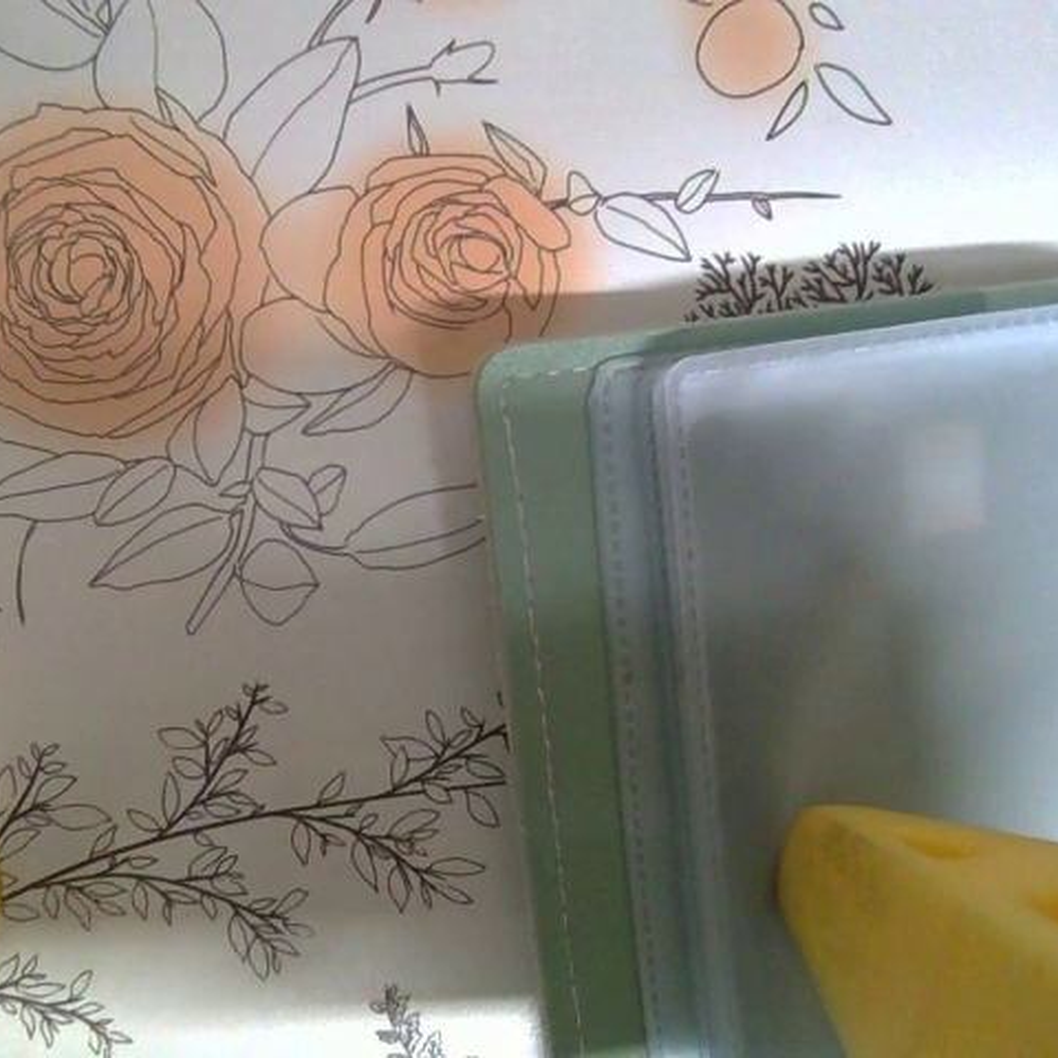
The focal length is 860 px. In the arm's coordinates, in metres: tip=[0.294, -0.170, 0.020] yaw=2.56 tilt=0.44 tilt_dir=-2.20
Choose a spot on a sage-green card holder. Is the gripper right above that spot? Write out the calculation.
Sage-green card holder: at (801, 541)
Where the gripper would land: (418, 818)
Offset right in the image ~ 0.040 m
Offset up in the image ~ 0.032 m
Image right, in the arm's axes = (cos(yaw), sin(yaw)) = (cos(2.56), sin(2.56)) = (-0.836, 0.549)
Image up, in the arm's axes = (-sin(yaw), cos(yaw)) = (-0.549, -0.836)
Move = offset right * image right + offset up * image up = 0.040 * (-0.836, 0.549) + 0.032 * (-0.549, -0.836) = (-0.051, -0.005) m
New position = tip + move = (0.294, -0.170) + (-0.051, -0.005) = (0.243, -0.175) m
Length of the move = sqrt((-0.051)**2 + (-0.005)**2) = 0.051 m
Lined up (within 0.02 m)? 0.051 >= 0.02, so no
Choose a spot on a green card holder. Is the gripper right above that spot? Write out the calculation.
Green card holder: at (576, 483)
Where the gripper would land: (418, 818)
Offset right in the image ~ 0.017 m
Offset up in the image ~ 0.038 m
Image right, in the arm's axes = (cos(yaw), sin(yaw)) = (cos(2.56), sin(2.56)) = (-0.836, 0.549)
Image up, in the arm's axes = (-sin(yaw), cos(yaw)) = (-0.549, -0.836)
Move = offset right * image right + offset up * image up = 0.017 * (-0.836, 0.549) + 0.038 * (-0.549, -0.836) = (-0.035, -0.022) m
New position = tip + move = (0.294, -0.170) + (-0.035, -0.022) = (0.259, -0.192) m
Length of the move = sqrt((-0.035)**2 + (-0.022)**2) = 0.041 m
Lined up (within 0.02 m)? 0.041 >= 0.02, so no
